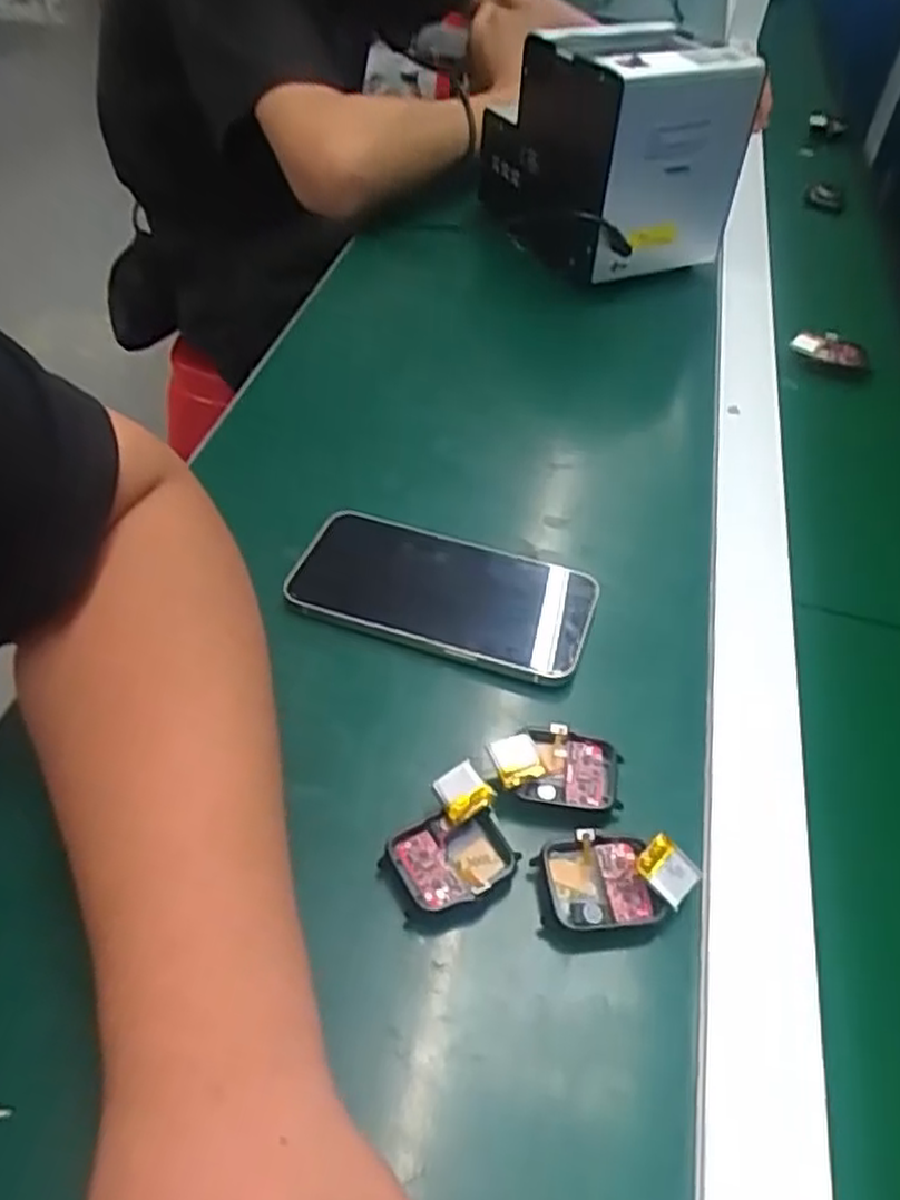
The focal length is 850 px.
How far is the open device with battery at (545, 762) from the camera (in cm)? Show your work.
Edges: (486, 752), (617, 776)
Physical size parallel to the image plane ≈ 5.5 cm
Size in pixels = √((617 - 486)² + (776 - 752)²) = 133 px
Depth = focal length × physical size / size in pixels = 850 × 5.5 / 133 = 35.2 cm
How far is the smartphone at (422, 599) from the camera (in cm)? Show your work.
Edges: (302, 554), (587, 639)
Physical size parallel to the image plane ≈ 14.6 cm
Size in pixels = √((587 - 302)² + (639 - 554)²) = 297 px
Depth = focal length × physical size / size in pixels = 850 × 14.6 / 297 = 41.8 cm
